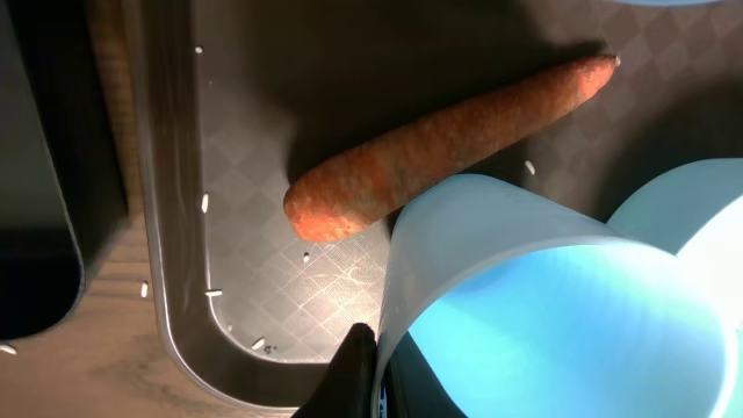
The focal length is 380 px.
required jaw opening for the carrot at (377, 174): 2 cm
real length of the carrot at (377, 174): 12 cm
estimated depth of the carrot at (377, 174): 12 cm
